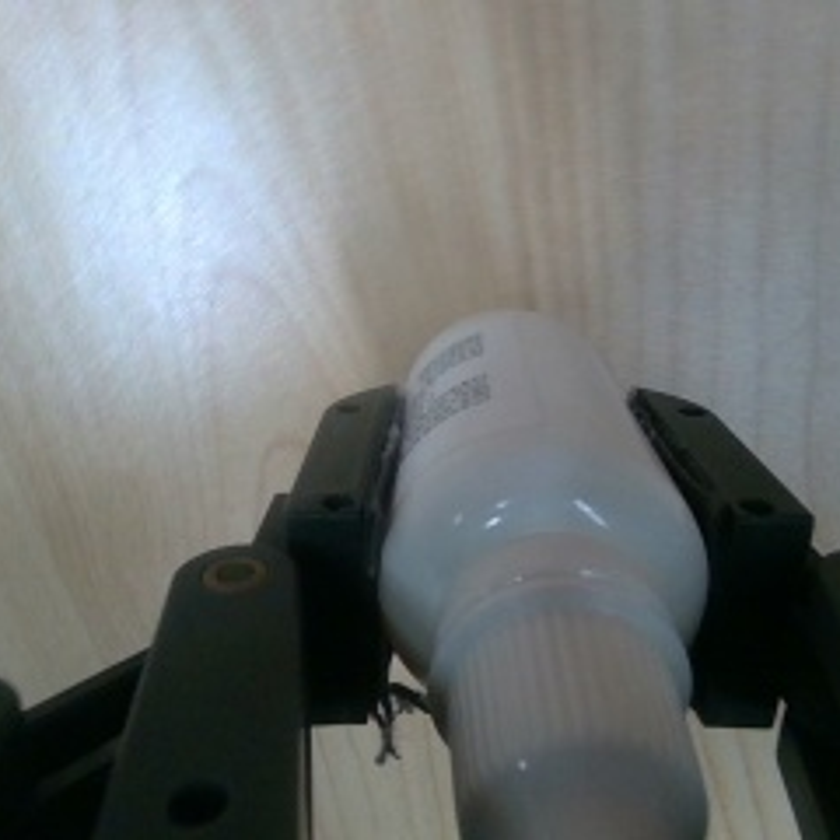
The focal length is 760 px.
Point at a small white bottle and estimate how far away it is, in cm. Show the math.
Location: (533, 526)
Edge pixels: (383, 575), (708, 575)
Apparent span = 708 - 383 = 325 px
Real span ~ 3.2 cm
Depth = focal length * real span / apparent span = 760 * 3.2 / 325 = 7.5 cm
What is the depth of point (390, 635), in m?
0.08
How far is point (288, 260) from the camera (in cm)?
11.8
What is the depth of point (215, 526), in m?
0.14
